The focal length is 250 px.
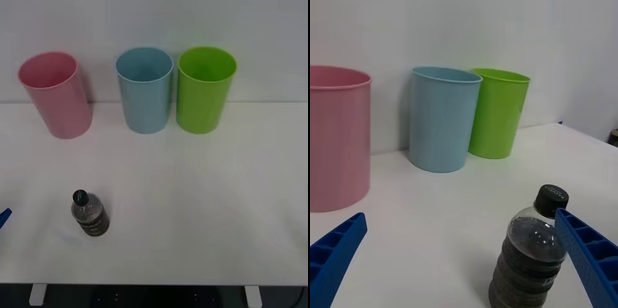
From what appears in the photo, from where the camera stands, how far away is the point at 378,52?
1.755 feet

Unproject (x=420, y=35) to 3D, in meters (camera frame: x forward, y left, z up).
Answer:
(0.567, 0.101, 0.271)

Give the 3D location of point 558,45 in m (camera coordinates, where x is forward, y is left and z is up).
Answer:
(0.860, -0.328, 0.375)

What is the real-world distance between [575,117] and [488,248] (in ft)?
3.049

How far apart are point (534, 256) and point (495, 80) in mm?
448

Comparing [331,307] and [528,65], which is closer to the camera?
[331,307]

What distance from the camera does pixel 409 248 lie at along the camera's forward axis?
1.303 ft

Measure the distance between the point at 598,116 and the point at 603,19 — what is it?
49.6 centimetres

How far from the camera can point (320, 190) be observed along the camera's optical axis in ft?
1.356

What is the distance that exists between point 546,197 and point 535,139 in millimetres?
651

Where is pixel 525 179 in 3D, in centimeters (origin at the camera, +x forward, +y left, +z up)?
(63.1, -15.3, -6.3)

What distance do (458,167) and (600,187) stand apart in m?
0.365

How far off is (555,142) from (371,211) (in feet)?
2.172

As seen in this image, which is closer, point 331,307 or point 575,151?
point 331,307

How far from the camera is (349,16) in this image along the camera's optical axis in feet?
1.559

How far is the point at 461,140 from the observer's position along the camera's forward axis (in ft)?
1.926

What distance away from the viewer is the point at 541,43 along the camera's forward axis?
0.807 meters

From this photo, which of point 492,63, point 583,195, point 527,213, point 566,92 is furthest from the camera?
point 566,92

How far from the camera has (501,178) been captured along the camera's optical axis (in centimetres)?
62.2

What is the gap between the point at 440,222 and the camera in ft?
1.501

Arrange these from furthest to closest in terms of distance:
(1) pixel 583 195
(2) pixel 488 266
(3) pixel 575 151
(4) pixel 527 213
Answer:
(3) pixel 575 151 > (1) pixel 583 195 > (2) pixel 488 266 > (4) pixel 527 213

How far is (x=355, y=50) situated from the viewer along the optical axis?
50.8cm
